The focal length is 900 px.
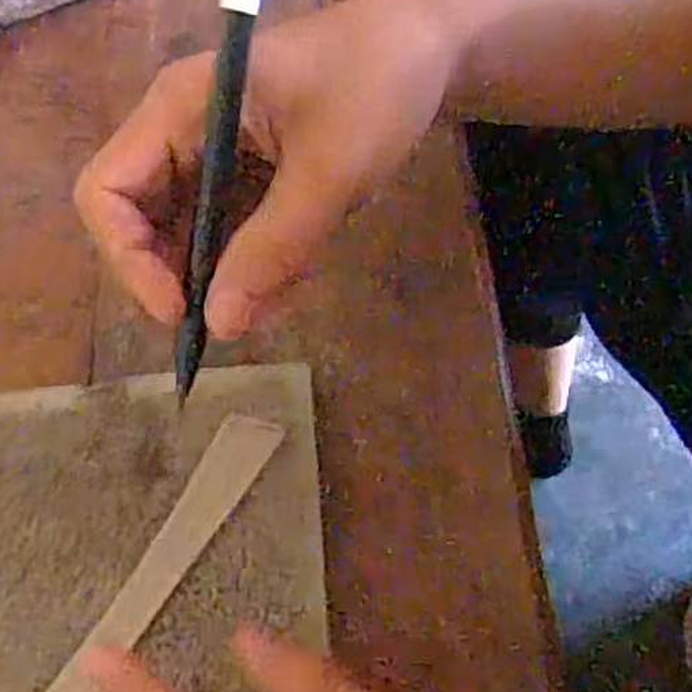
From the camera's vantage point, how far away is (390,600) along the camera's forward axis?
33.2 centimetres

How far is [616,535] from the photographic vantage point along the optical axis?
2.434ft

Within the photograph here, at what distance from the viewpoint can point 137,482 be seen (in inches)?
13.54

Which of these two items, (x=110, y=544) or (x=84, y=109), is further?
(x=84, y=109)

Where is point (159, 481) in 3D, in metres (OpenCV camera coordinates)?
(-0.071, 0.051, 0.344)

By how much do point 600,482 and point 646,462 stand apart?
0.046 metres

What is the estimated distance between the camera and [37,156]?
16.33 inches

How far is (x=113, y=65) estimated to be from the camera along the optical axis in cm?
44.1

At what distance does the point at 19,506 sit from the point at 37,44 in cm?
23.5

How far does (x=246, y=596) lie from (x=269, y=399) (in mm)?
75

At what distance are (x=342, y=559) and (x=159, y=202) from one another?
0.152 meters

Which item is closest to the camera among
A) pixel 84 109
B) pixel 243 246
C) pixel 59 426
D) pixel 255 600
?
pixel 243 246

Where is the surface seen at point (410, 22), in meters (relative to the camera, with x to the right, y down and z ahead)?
(0.020, -0.099, 0.271)

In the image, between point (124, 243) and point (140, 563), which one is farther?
point (140, 563)

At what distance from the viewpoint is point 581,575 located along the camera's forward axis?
723 millimetres

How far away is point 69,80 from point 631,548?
1.833ft

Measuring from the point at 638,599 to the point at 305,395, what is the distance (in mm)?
477

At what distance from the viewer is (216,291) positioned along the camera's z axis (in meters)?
0.253

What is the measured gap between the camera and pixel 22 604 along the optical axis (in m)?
0.326

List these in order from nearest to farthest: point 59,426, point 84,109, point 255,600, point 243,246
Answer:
point 243,246 → point 255,600 → point 59,426 → point 84,109

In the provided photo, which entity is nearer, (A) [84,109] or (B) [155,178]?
(B) [155,178]

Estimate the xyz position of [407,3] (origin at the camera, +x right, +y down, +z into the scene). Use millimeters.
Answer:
(19, -106, 276)

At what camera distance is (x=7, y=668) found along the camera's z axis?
1.041 ft
